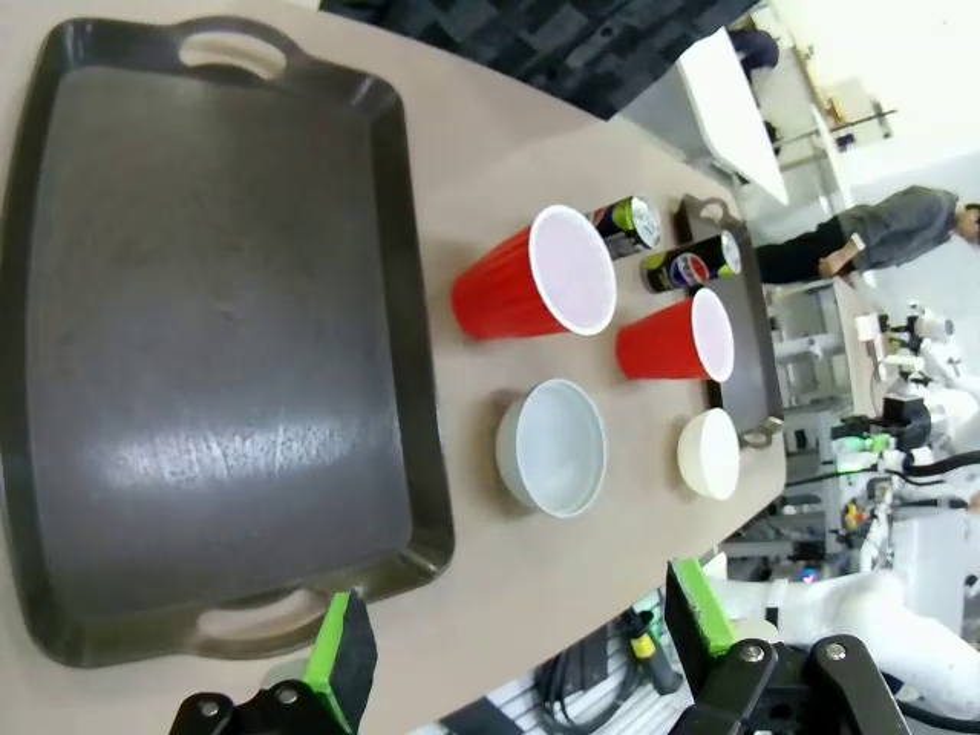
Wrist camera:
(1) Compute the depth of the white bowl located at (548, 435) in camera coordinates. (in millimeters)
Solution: Somewhere near 487 millimeters.
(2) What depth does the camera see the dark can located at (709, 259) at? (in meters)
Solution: Estimated at 0.615 meters.
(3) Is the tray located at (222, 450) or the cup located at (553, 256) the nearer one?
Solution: The tray is nearer the lens.
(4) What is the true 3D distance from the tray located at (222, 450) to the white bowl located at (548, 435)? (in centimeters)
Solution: Roughly 28.0 centimeters.
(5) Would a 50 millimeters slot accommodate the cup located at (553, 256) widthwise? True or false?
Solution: False.
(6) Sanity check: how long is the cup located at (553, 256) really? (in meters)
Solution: It comes to about 0.119 meters.
